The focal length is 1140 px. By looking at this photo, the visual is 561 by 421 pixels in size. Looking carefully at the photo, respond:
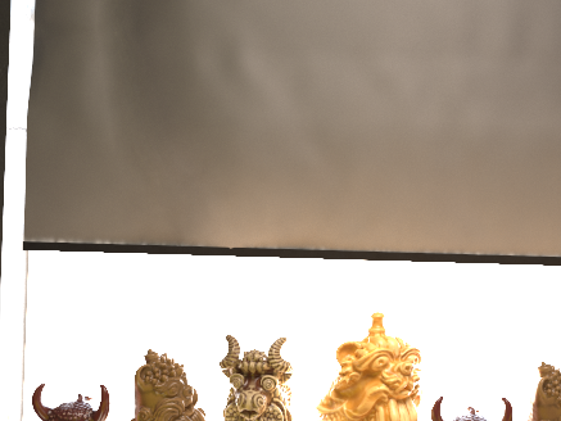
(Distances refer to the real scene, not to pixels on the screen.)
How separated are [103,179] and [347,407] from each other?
4.07 ft

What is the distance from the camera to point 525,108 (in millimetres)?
3645

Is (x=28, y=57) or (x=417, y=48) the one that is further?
(x=28, y=57)

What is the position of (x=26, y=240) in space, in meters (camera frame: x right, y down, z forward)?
(-0.83, 0.10, 3.80)

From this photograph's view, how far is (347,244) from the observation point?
12.1 feet

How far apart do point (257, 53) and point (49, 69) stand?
2.27 feet

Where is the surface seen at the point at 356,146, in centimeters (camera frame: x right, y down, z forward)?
(25, -21, 369)

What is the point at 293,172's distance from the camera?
370 cm

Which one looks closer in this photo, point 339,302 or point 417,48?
point 417,48

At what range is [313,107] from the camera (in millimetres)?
3700

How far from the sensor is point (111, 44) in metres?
3.79

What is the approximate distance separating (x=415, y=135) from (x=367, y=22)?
1.32 ft

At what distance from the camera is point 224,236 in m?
3.73

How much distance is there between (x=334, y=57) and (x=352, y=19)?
14cm

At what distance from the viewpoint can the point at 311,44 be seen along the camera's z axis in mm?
3713

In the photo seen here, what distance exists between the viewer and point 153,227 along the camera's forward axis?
148 inches

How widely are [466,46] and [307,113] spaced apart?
1.85ft

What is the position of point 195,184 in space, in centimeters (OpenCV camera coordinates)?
(-27, -9, 373)

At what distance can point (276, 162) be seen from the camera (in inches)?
146

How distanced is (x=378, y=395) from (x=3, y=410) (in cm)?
149
